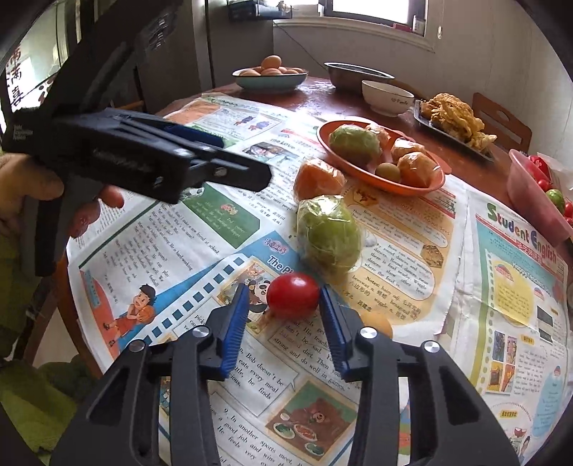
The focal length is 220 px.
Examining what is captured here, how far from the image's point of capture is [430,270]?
0.146m

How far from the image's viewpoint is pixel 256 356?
11.3cm

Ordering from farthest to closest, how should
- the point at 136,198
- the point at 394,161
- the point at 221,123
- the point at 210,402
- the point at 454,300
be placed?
the point at 221,123 → the point at 394,161 → the point at 136,198 → the point at 454,300 → the point at 210,402

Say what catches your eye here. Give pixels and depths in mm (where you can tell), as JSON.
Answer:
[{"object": "red cherry tomato", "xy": [293, 296], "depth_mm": 115}, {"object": "small yellow fruit", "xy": [378, 323]}, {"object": "orange plate", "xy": [435, 183], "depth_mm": 177}, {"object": "wrapped green fruit", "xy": [328, 237], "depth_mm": 124}]

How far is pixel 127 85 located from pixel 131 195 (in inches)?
46.80

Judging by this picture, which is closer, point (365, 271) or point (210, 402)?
point (210, 402)

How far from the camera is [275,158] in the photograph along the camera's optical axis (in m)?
0.235

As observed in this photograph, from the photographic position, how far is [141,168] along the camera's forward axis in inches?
2.93

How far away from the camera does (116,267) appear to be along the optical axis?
0.476ft

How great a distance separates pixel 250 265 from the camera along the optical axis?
0.498 feet

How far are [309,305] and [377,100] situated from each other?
1.357ft

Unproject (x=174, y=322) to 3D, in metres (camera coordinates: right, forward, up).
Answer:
(-0.071, 0.122, -0.056)

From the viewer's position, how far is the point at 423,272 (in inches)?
5.69

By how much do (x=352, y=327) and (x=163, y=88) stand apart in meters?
1.155

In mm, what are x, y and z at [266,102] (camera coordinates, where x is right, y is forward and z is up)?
(-34, 383, 269)

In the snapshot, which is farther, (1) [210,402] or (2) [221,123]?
(2) [221,123]

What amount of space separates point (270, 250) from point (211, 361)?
101mm

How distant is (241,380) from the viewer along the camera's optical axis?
10.3 cm
